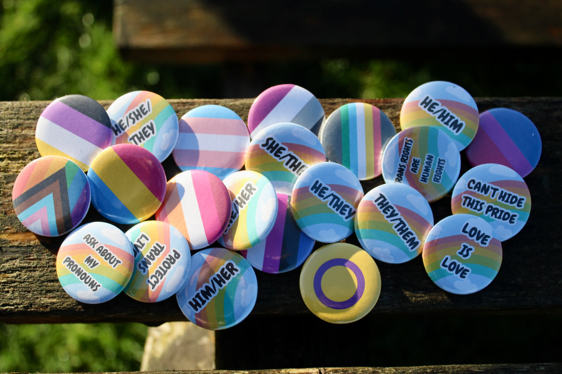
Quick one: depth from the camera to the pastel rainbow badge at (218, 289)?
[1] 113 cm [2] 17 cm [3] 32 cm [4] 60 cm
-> 2
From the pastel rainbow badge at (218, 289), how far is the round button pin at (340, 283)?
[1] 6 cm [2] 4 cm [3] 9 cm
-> 2
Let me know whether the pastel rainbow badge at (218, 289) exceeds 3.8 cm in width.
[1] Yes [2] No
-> 2
